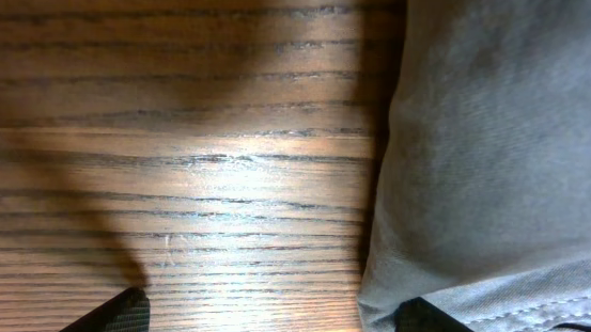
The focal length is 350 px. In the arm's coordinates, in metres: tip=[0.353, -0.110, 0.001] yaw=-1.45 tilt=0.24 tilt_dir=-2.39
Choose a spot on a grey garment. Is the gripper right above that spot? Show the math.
Grey garment: pixel (495, 204)
Going straight down, the gripper lands at: (266, 277)
Offset right in the picture ≈ 0.050 m
Offset up in the picture ≈ 0.035 m
Picture right, in the arm's axes = (cos(yaw), sin(yaw)) = (cos(-1.45), sin(-1.45)) = (0.121, -0.993)
Picture up, in the arm's axes = (-sin(yaw), cos(yaw)) = (0.993, 0.121)
Move = offset right × picture right + offset up × picture up = 0.050 × (0.121, -0.993) + 0.035 × (0.993, 0.121) = (0.041, -0.045) m
New position = tip + move = (0.353, -0.110) + (0.041, -0.045) = (0.394, -0.155) m
Distance to move = √(0.041² + (-0.045)²) = 0.061 m
Lined up (within 0.02 m)? 0.061 ≥ 0.02, so no
